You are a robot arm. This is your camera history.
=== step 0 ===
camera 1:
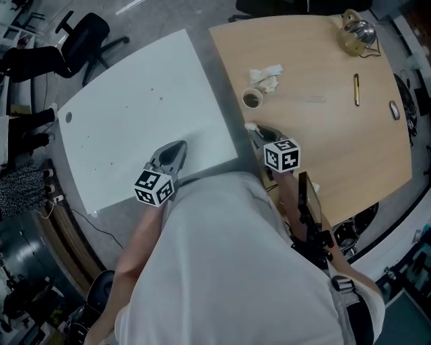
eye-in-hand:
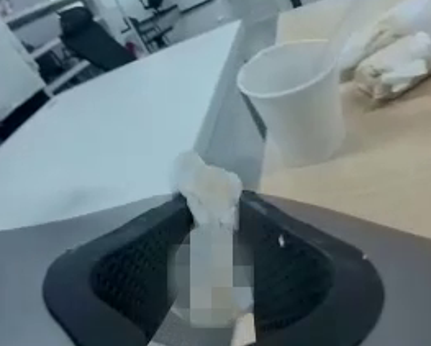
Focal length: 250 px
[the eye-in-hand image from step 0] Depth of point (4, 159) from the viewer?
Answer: 0.58 m
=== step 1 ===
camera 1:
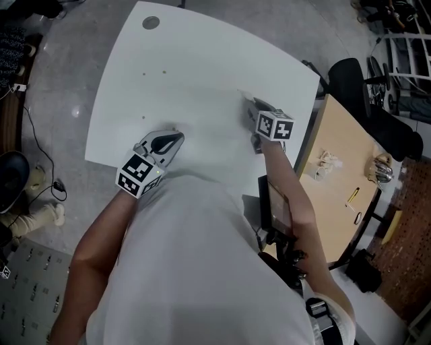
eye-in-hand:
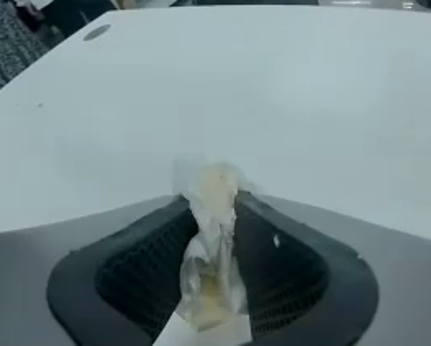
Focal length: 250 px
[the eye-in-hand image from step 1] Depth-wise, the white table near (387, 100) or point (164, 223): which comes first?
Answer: Point (164, 223)
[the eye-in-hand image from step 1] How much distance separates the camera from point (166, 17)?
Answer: 0.33 m
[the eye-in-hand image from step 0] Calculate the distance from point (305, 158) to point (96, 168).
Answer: 0.27 m
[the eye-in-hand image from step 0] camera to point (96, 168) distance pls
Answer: 0.33 m
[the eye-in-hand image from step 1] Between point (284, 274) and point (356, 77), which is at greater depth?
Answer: Point (356, 77)
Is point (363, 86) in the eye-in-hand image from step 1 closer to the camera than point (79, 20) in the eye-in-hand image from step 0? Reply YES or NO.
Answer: YES
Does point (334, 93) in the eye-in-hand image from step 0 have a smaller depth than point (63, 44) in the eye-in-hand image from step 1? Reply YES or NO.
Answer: YES
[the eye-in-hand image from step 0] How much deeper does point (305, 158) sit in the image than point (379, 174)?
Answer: 0.03 m
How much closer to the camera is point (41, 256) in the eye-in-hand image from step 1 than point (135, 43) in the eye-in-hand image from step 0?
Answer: 3.58 m
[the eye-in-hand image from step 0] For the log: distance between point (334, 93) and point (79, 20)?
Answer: 1.64 m
